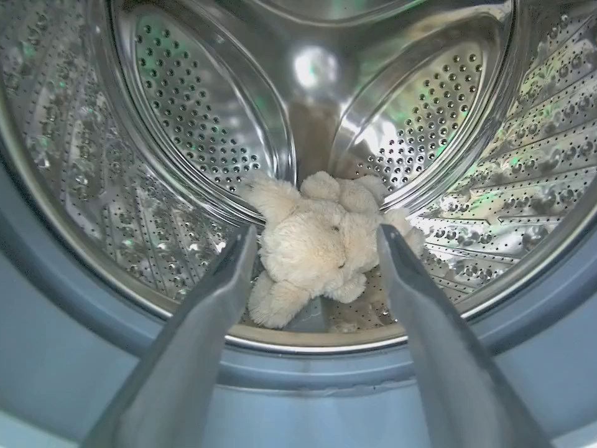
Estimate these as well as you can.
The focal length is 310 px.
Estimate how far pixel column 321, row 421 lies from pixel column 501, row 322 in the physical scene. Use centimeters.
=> 12.7 cm.
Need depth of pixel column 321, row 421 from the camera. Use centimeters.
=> 18.7 cm.
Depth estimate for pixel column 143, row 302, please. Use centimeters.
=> 19.8 cm.
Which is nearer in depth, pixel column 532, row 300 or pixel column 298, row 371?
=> Pixel column 532, row 300.
